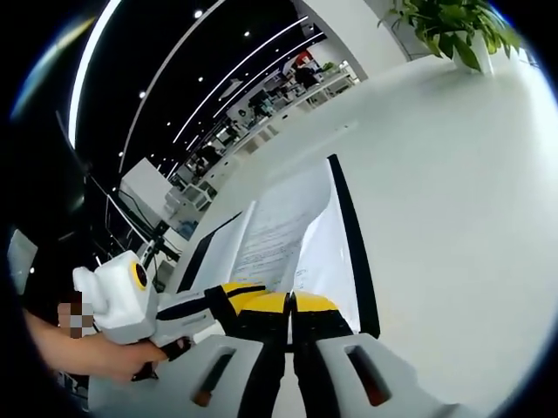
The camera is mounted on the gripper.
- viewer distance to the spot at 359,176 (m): 0.24
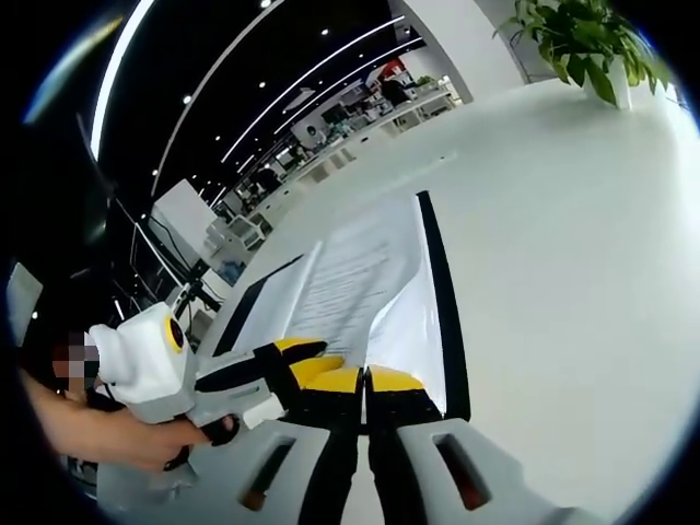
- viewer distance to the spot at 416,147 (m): 0.57
